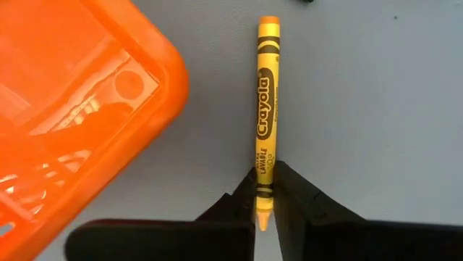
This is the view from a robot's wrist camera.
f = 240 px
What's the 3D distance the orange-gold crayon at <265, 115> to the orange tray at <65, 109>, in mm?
About 84 mm.

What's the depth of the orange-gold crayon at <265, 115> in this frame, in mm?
95 mm.

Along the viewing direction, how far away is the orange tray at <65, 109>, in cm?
That's 9.7 cm.

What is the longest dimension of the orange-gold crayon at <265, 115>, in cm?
Approximately 9.1 cm.

